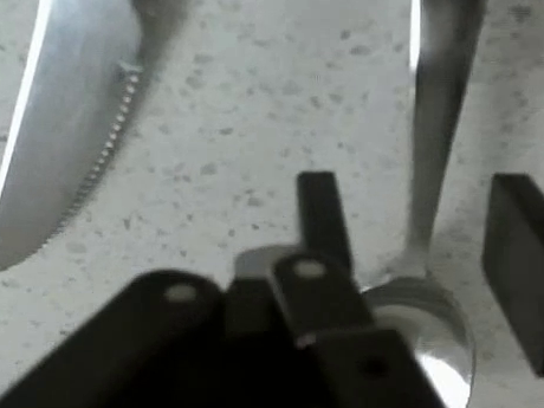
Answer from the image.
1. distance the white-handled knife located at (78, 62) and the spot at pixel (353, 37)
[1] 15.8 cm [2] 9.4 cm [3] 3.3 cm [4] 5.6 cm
4
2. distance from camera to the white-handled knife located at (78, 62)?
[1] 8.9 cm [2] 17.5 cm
2
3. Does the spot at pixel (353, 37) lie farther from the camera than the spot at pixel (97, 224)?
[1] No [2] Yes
1
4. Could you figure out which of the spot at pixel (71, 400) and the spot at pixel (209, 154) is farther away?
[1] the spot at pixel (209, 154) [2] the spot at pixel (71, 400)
1
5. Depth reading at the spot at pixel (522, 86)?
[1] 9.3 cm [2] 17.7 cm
2
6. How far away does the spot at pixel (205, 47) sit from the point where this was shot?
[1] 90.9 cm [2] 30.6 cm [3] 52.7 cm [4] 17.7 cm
4
